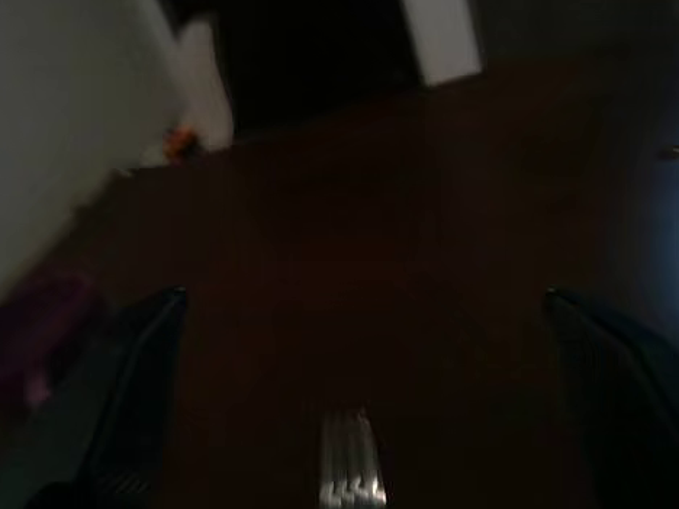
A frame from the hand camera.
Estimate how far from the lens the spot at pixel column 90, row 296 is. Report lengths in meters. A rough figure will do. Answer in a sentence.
Relative to the camera, the spot at pixel column 90, row 296 sits at a depth of 0.32 meters.
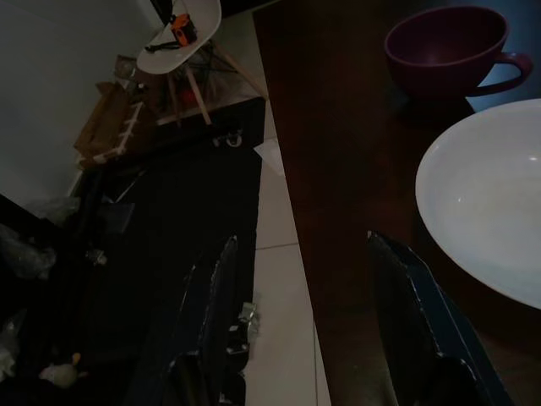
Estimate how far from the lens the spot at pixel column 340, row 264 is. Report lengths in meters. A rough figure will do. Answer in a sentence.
Relative to the camera, the spot at pixel column 340, row 264 sits at a depth of 0.25 meters.
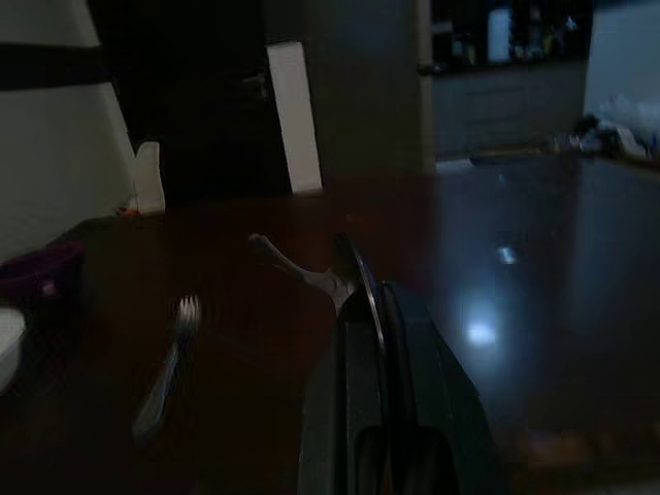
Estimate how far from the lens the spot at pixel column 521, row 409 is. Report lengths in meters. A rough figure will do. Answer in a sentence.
Relative to the camera, the spot at pixel column 521, row 409 sits at a depth of 0.29 meters.
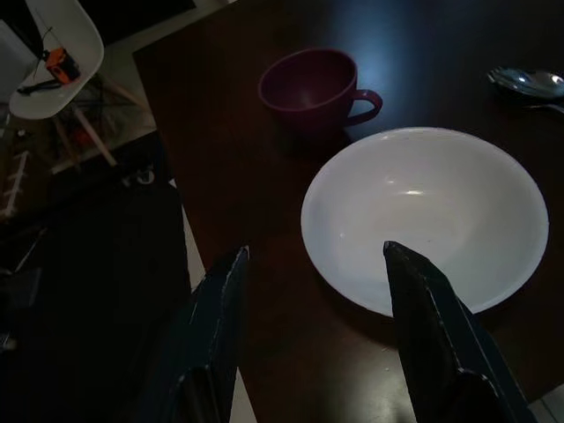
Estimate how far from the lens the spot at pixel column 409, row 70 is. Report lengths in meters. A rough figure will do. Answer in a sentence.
Relative to the camera, the spot at pixel column 409, row 70 sits at a depth of 0.39 meters.
